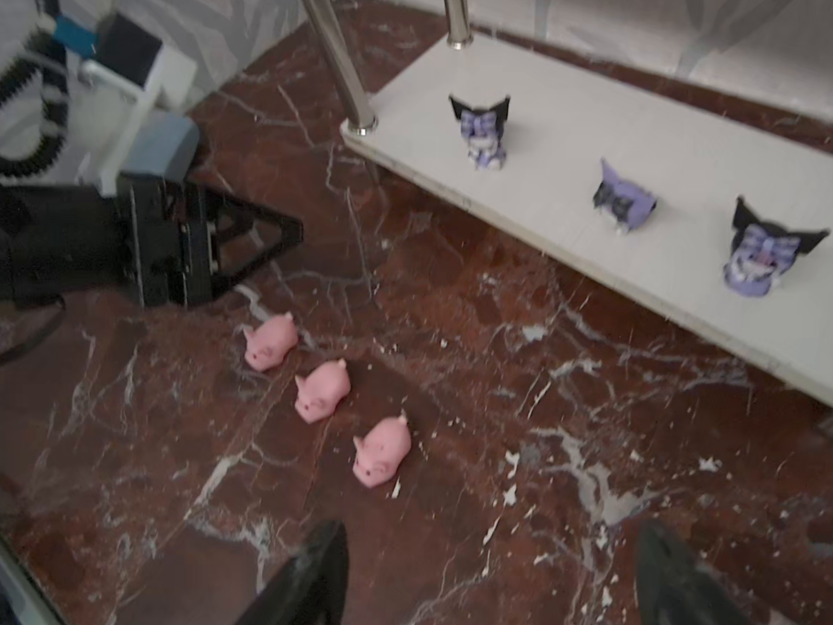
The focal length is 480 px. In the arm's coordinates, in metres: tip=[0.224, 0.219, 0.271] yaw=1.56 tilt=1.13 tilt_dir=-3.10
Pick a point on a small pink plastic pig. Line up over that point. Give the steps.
Small pink plastic pig: pixel (387, 443)
Spot straight below the gripper: (529, 624)
Gap right in the image: about -0.094 m
Gap up in the image: about 0.100 m
Image right, in the arm's axes = (cos(yaw), sin(yaw)) = (cos(1.56), sin(1.56)) = (0.011, 1.000)
Image up, in the arm's axes = (-sin(yaw), cos(yaw)) = (-1.000, 0.011)
Move = gap right * image right + gap up * image up = -0.094 * (0.011, 1.000) + 0.100 * (-1.000, 0.011) = (-0.101, -0.093) m
Target = tip + move = (0.224, 0.219) + (-0.101, -0.093) = (0.123, 0.126) m
Distance to move = sqrt((-0.101)^2 + (-0.093)^2) = 0.137 m
Lined up to begin with (within 0.02 m)? 0.137 >= 0.02, so no
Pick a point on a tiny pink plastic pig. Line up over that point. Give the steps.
Tiny pink plastic pig: pixel (274, 337)
Spot straight below the gripper: (529, 624)
Gap right in the image: about -0.200 m
Gap up in the image: about 0.188 m
Image right, in the arm's axes = (cos(yaw), sin(yaw)) = (cos(1.56), sin(1.56)) = (0.011, 1.000)
Image up, in the arm's axes = (-sin(yaw), cos(yaw)) = (-1.000, 0.011)
Move = gap right * image right + gap up * image up = -0.200 * (0.011, 1.000) + 0.188 * (-1.000, 0.011) = (-0.190, -0.198) m
Target = tip + move = (0.224, 0.219) + (-0.190, -0.198) = (0.034, 0.021) m
Distance to move = sqrt((-0.190)^2 + (-0.198)^2) = 0.274 m
Lined up to begin with (within 0.02 m)? 0.274 >= 0.02, so no
